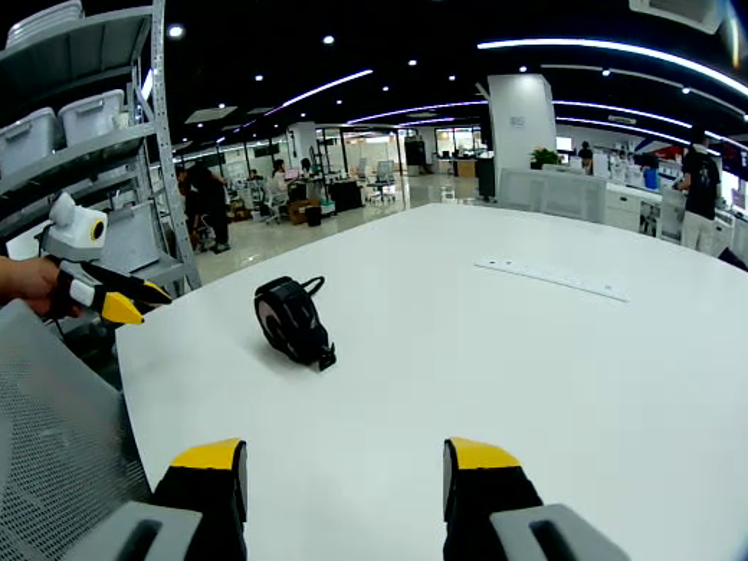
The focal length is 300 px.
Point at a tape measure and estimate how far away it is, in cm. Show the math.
Position in the image: (292, 318)
Edge pixels: (286, 277), (299, 362)
Apparent size = sqrt((299 - 286)**2 + (362 - 277)**2) = 86 px
True size ~ 9.4 cm
Depth = focal length * true size / apparent size = 300 * 9.4 / 86 = 32.8 cm
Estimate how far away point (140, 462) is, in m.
0.222
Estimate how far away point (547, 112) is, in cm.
357.5
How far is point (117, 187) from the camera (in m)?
1.687
